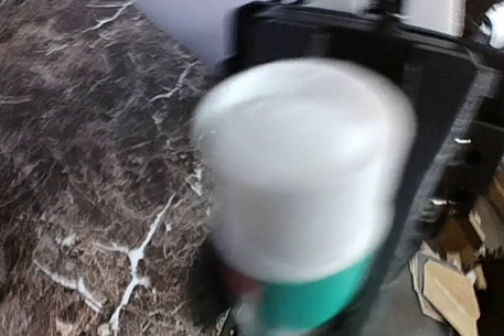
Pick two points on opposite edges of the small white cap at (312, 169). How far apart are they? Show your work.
True size: about 2.7 cm
Endpoints: (290, 60), (333, 273)
Size in pixels = sqrt((333 - 290)^2 + (273 - 60)^2) = 217 px
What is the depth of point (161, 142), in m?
0.47
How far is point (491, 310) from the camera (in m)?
2.63
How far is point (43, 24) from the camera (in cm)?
45.5
